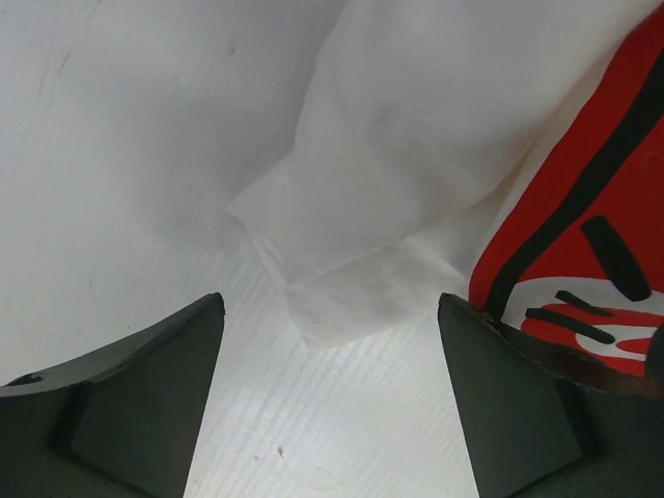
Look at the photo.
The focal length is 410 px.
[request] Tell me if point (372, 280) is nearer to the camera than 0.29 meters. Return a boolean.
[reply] true
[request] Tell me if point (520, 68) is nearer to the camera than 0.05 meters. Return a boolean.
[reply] false
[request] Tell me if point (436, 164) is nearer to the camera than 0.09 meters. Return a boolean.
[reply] false
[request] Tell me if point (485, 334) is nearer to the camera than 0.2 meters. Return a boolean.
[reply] true
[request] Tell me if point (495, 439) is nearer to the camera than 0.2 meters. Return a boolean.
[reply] true
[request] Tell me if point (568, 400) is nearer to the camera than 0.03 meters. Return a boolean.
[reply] false
